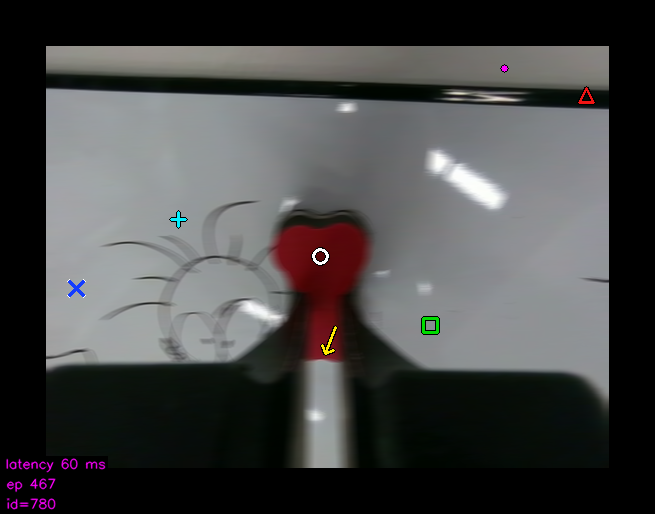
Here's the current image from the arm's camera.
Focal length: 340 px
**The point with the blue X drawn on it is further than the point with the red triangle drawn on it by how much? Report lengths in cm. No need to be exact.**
8 centimetres

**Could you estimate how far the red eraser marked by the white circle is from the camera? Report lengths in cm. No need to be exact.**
14 centimetres

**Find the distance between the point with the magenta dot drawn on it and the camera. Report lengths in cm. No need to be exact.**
12 centimetres

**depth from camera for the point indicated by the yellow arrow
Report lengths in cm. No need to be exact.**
16 centimetres

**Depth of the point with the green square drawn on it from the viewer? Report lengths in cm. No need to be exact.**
17 centimetres

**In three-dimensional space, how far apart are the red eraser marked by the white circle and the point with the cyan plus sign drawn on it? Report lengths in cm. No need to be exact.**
7 centimetres

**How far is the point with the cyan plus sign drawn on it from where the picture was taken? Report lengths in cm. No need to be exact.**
16 centimetres

